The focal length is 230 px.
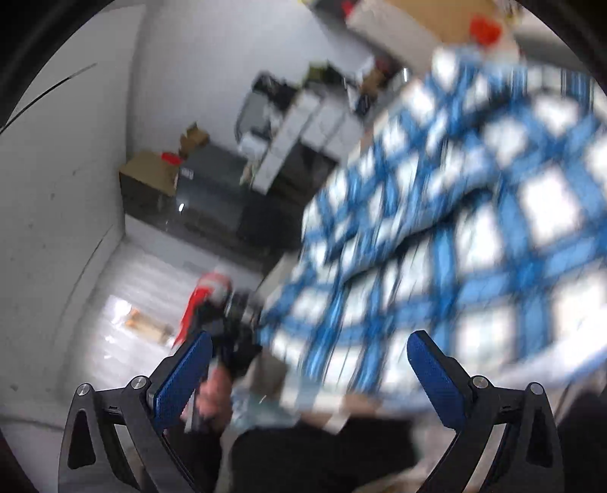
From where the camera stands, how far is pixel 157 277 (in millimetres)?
2692

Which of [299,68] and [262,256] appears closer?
[299,68]

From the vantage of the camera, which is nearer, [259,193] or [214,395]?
[214,395]

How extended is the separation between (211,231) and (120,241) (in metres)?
1.732

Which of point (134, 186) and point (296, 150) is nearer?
point (296, 150)

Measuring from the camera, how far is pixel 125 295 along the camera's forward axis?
2375 millimetres

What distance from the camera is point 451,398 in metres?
0.064

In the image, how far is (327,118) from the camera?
1.319 meters

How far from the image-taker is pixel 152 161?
201.0 centimetres

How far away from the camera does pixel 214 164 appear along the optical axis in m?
1.812

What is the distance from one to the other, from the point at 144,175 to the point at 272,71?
1.660 metres

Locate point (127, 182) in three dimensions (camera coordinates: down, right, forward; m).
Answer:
(-0.895, -2.039, 1.924)

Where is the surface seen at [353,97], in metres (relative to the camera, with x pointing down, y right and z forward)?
(-0.995, 0.265, 1.136)

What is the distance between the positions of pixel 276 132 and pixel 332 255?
1451 mm

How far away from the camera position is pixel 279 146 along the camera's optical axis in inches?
59.83

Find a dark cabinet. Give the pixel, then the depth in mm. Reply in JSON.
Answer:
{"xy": [212, 197], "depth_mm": 1915}

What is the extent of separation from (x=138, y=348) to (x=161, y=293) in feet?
2.628

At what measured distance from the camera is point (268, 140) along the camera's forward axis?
1.531 meters
